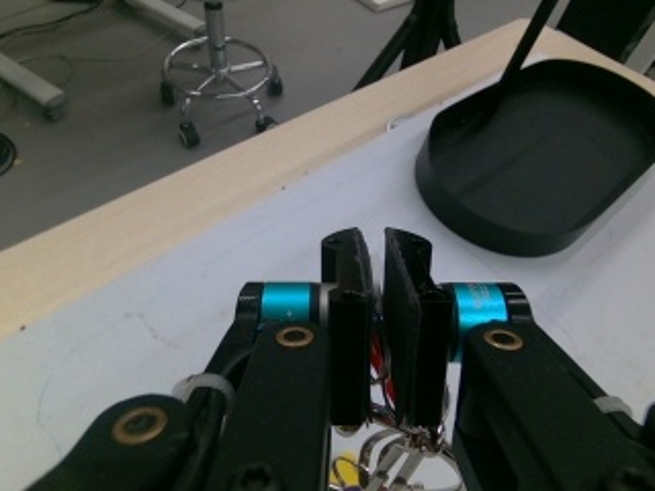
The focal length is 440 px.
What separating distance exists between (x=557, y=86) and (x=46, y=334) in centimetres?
53.6

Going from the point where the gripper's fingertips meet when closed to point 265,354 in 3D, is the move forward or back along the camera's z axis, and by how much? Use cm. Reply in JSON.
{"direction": "back", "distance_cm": 4.7}

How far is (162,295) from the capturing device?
0.933 ft

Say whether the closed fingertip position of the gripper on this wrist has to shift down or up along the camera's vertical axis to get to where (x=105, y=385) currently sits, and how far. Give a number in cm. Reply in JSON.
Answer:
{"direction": "down", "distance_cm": 7.2}

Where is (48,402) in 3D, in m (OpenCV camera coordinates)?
(-0.150, 0.084, 0.237)

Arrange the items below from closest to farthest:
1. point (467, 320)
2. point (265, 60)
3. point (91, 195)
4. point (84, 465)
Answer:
1. point (84, 465)
2. point (467, 320)
3. point (91, 195)
4. point (265, 60)

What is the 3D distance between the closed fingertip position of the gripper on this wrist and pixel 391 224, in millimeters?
237

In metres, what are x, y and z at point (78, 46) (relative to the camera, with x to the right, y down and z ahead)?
(-0.879, -0.706, 1.553)

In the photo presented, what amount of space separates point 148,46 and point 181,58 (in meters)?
0.211

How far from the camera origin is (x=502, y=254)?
0.340m

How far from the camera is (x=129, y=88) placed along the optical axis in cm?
142.7

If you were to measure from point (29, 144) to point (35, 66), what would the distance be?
399mm

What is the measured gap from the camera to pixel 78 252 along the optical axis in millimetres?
305

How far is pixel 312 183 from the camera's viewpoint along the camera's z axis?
0.363 meters

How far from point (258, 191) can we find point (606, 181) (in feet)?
1.038

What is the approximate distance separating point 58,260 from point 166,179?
0.355 feet

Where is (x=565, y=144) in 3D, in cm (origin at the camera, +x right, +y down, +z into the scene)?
(23.9, -10.2, 44.2)

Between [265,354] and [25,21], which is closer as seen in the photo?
[265,354]

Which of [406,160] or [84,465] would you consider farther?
[406,160]

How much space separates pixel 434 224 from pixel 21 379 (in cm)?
28.9

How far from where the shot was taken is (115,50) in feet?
5.113

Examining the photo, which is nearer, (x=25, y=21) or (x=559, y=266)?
(x=559, y=266)

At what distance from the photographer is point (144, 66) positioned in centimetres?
151.4

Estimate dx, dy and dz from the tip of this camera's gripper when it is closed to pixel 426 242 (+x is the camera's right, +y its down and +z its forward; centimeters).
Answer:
(1.2, -0.7, -1.2)

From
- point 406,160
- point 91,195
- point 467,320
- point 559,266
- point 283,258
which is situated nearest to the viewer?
point 467,320

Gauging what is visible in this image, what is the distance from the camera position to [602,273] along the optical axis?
0.342 metres

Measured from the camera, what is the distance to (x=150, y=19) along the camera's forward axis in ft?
5.586
